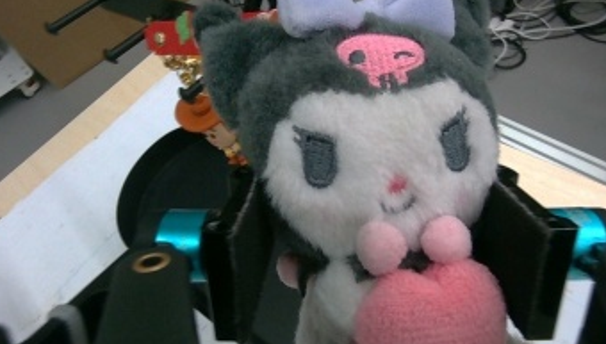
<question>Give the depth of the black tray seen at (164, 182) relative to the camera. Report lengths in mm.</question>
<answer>396</answer>
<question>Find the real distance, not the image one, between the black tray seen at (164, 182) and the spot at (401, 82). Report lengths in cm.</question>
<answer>35.7</answer>
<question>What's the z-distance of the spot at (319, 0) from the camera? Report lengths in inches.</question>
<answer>3.1</answer>
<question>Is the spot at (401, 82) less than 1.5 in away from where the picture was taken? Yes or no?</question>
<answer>No</answer>
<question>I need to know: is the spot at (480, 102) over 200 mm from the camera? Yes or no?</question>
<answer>No</answer>
